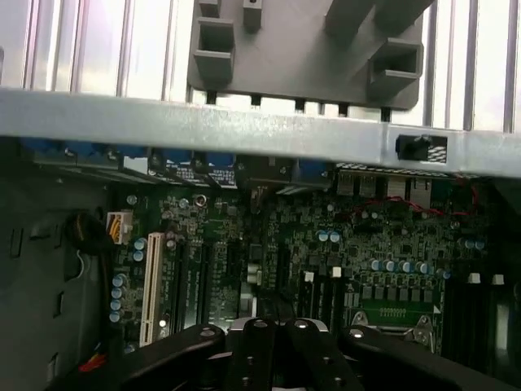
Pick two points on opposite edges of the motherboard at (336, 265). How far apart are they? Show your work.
True span ≈ 30.1 cm
Endpoints: (114, 262), (478, 267)
Apparent span = √((478 − 114)² + (267 − 262)²) = 364 px
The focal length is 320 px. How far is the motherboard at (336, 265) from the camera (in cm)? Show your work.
Depth = focal length × true span ÷ apparent span = 320 × 30.1 ÷ 364 = 26.5 cm
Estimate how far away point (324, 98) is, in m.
0.287
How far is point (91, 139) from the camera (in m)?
0.111
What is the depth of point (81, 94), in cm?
11.0
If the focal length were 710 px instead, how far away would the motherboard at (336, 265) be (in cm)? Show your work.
Depth = focal length × true span ÷ apparent span = 710 × 30.1 ÷ 364 = 58.7 cm
